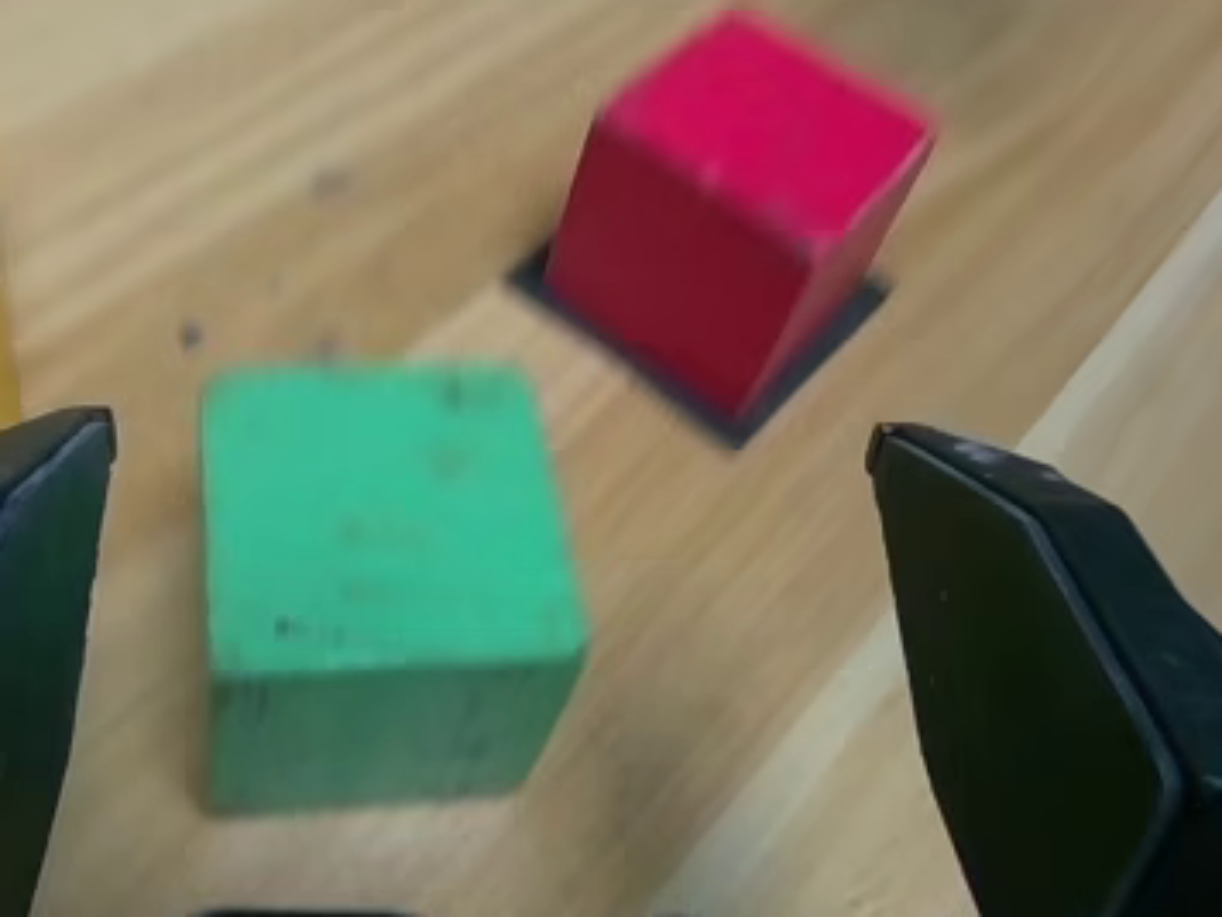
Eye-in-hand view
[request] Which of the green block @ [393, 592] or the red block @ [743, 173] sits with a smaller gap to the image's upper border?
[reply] The red block.
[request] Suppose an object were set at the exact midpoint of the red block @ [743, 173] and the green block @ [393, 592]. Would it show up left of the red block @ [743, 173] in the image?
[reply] Yes.
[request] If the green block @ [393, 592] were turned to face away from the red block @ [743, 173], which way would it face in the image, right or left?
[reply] Left.
